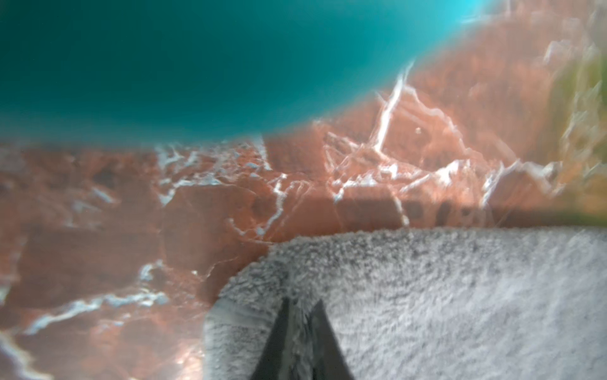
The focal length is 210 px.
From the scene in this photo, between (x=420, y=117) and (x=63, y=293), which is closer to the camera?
(x=63, y=293)

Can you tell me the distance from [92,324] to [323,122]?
147mm

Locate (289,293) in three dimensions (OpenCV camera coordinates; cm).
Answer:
(-0.7, 4.8, 10.5)

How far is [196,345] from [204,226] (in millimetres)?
56

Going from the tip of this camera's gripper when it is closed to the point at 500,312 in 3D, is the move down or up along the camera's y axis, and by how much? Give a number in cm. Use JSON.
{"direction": "down", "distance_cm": 2.6}

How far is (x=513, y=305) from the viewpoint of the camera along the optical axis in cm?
14.3

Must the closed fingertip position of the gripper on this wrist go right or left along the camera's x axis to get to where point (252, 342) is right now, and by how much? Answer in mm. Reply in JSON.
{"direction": "left", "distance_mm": 25}

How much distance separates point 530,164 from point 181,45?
0.792 feet

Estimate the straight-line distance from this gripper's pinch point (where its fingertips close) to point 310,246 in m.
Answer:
0.032

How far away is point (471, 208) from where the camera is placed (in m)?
0.147

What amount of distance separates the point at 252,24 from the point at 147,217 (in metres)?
0.107

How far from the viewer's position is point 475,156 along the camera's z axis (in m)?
0.147

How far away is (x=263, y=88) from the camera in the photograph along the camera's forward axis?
11.5 centimetres

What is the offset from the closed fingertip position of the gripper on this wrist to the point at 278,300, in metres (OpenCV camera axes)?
(-0.011, 0.001, 0.013)

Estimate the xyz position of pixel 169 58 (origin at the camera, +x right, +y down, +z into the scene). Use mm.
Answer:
(-65, -60, 104)

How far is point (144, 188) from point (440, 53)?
0.191 metres

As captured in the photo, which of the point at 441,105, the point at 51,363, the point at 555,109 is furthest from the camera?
the point at 555,109

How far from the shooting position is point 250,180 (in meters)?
0.114

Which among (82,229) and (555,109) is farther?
(555,109)

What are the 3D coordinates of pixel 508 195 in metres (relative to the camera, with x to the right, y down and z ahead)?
(0.150, 0.004, 0.154)

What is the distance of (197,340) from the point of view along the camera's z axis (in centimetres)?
10.8

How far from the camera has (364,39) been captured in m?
0.128

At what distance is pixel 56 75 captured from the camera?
0.094 metres

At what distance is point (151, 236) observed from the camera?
104 mm

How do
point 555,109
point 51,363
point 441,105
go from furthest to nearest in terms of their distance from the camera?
point 555,109, point 441,105, point 51,363

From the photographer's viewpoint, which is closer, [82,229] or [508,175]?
[82,229]
